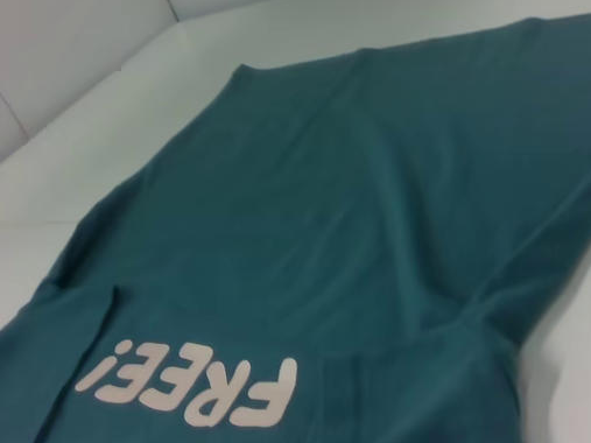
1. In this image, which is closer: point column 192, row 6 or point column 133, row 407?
point column 133, row 407
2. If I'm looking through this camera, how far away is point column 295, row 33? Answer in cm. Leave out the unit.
97.9
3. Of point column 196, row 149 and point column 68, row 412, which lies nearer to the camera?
point column 68, row 412
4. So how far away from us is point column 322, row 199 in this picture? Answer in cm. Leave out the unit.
58.5
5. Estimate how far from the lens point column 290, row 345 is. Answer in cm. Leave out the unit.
45.5
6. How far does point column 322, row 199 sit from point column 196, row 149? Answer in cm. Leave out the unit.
24.2
